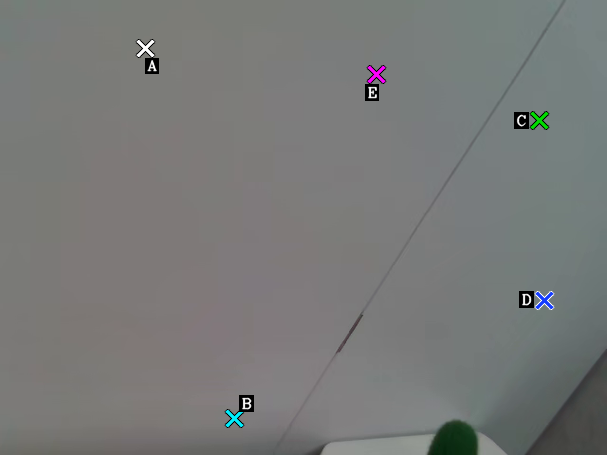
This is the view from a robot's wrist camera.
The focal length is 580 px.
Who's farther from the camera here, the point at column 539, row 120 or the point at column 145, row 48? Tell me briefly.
The point at column 539, row 120 lies farther out.
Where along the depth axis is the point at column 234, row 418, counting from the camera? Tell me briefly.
Depth: 53.5 cm.
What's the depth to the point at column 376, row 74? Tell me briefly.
Around 41.2 cm.
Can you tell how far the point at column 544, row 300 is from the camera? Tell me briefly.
It's 69.3 cm away.
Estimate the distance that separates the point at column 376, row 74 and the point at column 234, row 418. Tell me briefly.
About 33.0 cm, straight-line.
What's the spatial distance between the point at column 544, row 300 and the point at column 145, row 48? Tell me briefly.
My estimate is 55.9 cm.
